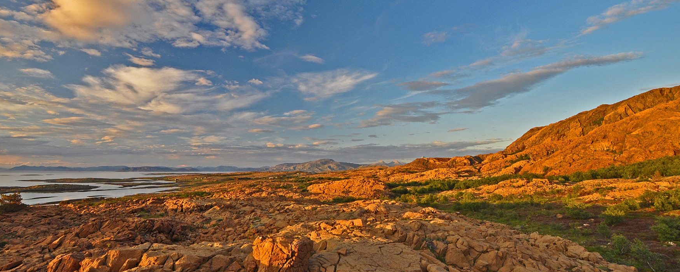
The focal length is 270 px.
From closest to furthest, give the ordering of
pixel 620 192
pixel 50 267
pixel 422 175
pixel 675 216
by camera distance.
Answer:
pixel 50 267, pixel 675 216, pixel 620 192, pixel 422 175

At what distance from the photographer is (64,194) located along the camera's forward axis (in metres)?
59.7

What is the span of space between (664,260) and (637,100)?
220 feet

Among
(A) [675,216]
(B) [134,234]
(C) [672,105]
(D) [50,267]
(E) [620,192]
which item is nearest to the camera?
(D) [50,267]

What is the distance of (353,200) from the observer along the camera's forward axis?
116 feet

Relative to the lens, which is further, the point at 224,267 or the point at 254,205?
the point at 254,205

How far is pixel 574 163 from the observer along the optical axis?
1657 inches

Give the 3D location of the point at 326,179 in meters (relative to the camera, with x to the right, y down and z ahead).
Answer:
(-3.76, 12.11, 74.77)

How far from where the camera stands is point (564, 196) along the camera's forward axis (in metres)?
27.1

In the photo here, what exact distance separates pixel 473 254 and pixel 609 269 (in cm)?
532

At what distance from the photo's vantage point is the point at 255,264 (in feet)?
24.8

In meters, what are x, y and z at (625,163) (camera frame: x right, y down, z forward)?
(37.94, 3.82, 36.72)

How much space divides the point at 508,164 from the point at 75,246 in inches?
2645

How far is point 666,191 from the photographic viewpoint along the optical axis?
20550mm

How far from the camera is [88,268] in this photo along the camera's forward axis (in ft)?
23.4

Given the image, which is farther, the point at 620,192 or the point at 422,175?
the point at 422,175

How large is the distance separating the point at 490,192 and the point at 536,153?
31.1 m

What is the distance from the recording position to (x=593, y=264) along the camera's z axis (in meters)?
11.0

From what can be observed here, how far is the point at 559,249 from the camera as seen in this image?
12.6m

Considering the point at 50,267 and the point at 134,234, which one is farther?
the point at 134,234

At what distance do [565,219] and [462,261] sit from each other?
14.9 metres

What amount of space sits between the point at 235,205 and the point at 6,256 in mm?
16119

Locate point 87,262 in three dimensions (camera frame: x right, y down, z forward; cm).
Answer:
(-708, 356, 737)
